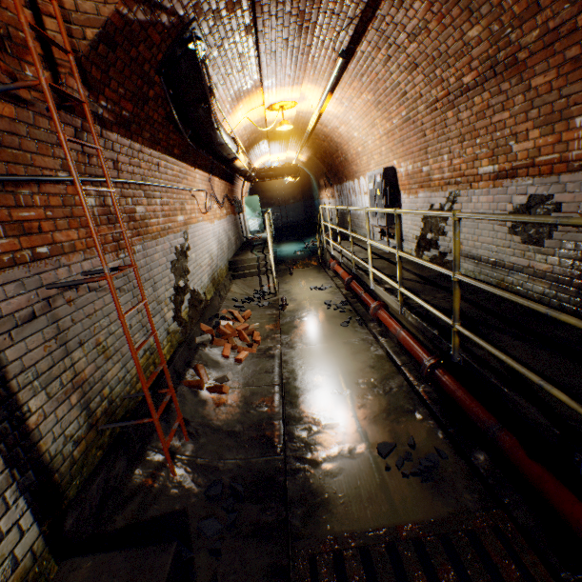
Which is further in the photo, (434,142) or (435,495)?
(434,142)

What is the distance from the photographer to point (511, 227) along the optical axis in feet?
12.0

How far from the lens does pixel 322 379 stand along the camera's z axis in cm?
440

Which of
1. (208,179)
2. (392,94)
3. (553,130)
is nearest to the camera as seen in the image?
(553,130)

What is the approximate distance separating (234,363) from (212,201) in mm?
5312

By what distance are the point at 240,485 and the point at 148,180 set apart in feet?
12.7

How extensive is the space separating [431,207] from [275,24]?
3699 millimetres

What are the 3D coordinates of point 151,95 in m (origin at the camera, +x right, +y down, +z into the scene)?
(-1.70, -2.38, 3.74)

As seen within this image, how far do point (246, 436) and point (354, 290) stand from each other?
13.9 ft

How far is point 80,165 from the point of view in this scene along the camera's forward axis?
8.97 ft

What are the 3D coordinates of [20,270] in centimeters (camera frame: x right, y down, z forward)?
(-180, -14, 202)

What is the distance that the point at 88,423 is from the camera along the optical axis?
2.44 metres

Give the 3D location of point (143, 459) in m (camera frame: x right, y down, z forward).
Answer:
(-1.35, 1.54, 2.76)

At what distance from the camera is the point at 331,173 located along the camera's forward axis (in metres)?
13.4

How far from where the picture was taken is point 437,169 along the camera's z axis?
513 cm

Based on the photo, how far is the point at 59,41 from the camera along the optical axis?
235 centimetres

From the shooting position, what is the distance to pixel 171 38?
3427 millimetres

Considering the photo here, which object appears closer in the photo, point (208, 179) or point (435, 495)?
point (435, 495)

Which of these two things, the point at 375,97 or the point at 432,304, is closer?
the point at 432,304

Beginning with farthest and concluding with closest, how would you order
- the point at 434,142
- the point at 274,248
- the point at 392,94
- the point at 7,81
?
the point at 274,248
the point at 392,94
the point at 434,142
the point at 7,81

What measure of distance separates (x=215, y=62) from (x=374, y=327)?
493 cm

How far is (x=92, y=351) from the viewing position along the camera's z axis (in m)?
2.63

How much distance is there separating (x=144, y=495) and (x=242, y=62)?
6.01 m
